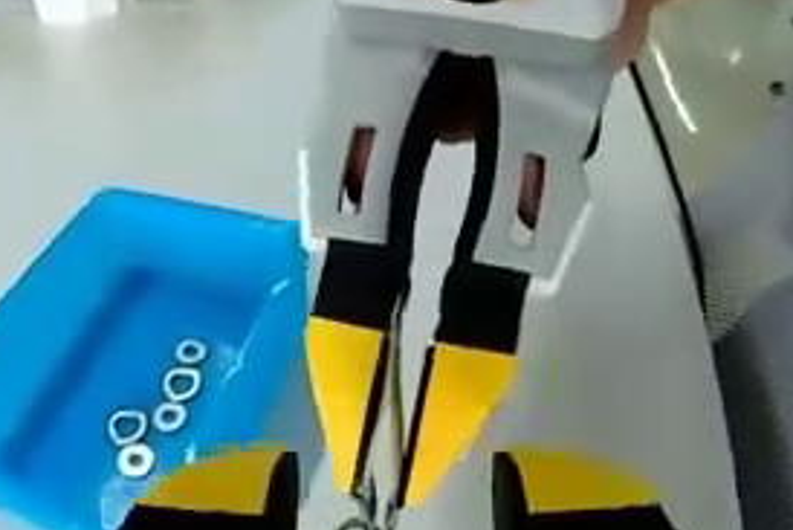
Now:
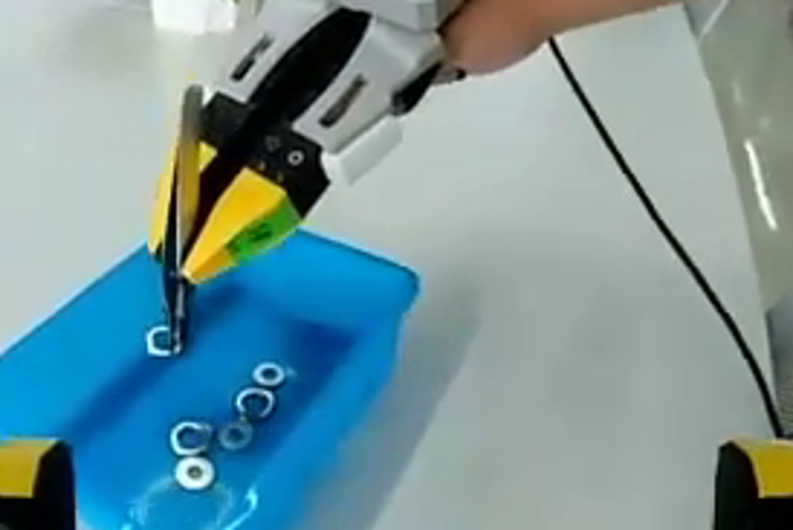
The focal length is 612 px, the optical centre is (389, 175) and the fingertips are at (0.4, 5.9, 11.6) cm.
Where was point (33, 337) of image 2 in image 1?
out of view
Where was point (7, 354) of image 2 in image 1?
out of view
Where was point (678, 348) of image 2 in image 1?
[606, 259]
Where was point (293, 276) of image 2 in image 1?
[194, 248]
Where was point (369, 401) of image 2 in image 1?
[284, 362]
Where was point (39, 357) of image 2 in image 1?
out of view
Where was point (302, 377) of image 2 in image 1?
[223, 349]
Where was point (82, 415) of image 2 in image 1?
[24, 423]
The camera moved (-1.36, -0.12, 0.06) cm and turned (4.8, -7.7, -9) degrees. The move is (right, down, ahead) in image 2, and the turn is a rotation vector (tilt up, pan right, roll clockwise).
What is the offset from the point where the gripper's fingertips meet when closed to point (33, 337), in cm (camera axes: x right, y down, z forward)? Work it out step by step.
In image 1: out of view, so can't triangulate
Estimated depth ≈ 20.8 cm
Right of the camera ≈ -14.2 cm
Down from the camera ≈ 6.5 cm
From the fingertips = (right, down, depth) - fingertips = (-14.2, 6.5, 20.8) - (0.4, 5.9, 11.6) = (-14.6, 0.6, 9.2) cm
Is that point where the fingertips would close? no
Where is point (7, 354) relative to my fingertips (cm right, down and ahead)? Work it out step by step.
In image 1: out of view, so can't triangulate
Estimated depth ≈ 19.6 cm
Right of the camera ≈ -14.8 cm
Down from the camera ≈ 6.9 cm
From the fingertips = (right, down, depth) - fingertips = (-14.8, 6.9, 19.6) - (0.4, 5.9, 11.6) = (-15.2, 1.0, 8.0) cm
Is that point where the fingertips would close? no
